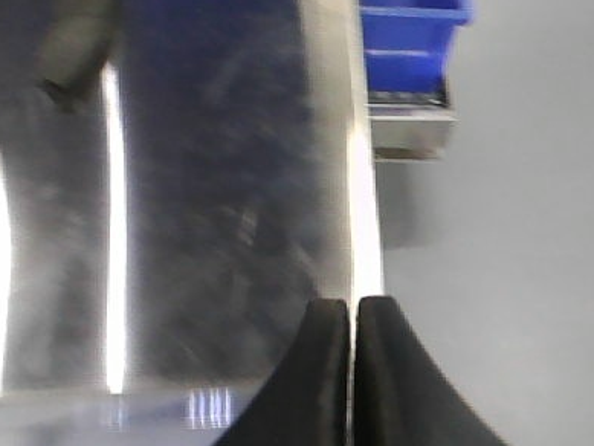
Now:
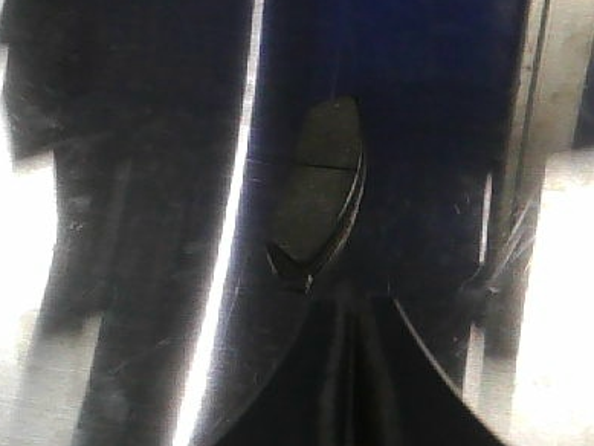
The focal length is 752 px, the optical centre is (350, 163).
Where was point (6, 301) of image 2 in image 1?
out of view
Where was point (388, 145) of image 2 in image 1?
[135, 0]
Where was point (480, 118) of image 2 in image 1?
out of view
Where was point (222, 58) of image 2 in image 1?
out of view
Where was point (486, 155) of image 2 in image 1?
out of view
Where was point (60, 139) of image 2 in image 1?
out of view
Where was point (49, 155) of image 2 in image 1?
out of view
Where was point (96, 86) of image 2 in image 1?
out of view
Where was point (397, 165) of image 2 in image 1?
[143, 12]
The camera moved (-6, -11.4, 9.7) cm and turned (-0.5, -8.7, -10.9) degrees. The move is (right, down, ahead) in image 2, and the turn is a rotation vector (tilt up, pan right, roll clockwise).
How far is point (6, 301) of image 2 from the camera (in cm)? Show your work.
In image 1: out of view, so can't triangulate
Depth ≈ 34.1 cm
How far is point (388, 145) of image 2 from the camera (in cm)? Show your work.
In image 1: (135, 0)
Lens distortion: small
With the camera's turn undone = (135, 0) rotated by (0.5, 8.7, 10.9) degrees = (287, -28)
Shift in y = -28 - 145 = -173 px
Pixels from centre = -28 - 163 = -191 px
Depth = (focal length · move down - pixels from centre · move ahead) / shift = (752 · (-11.4) - (-191) · 9.7) / (-173) = (-8572.8 - (-1852.7)) / (-173) = -6720.1 / (-173) = 38.8 cm
